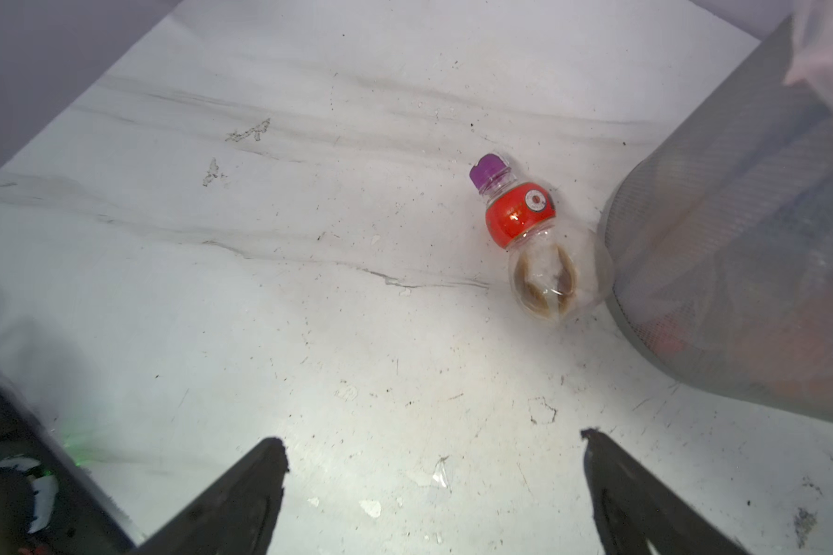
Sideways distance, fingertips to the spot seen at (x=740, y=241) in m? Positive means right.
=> +0.151
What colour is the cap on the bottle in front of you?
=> The bottle's cap is purple.
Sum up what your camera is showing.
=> Your gripper is facing a small bottle lying on a worn, light-coloured surface beside a lined mesh container.
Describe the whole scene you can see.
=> A clear plastic bottle lies on its side on a pale, marbled surface with scuffs and chips. To its right stands a mesh container with a thin, translucent liner hanging over it. Two dark gripper fingers reach in from the bottom edge, and part of a dark object shows in the lower left corner.
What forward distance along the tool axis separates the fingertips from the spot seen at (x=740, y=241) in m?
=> 0.077
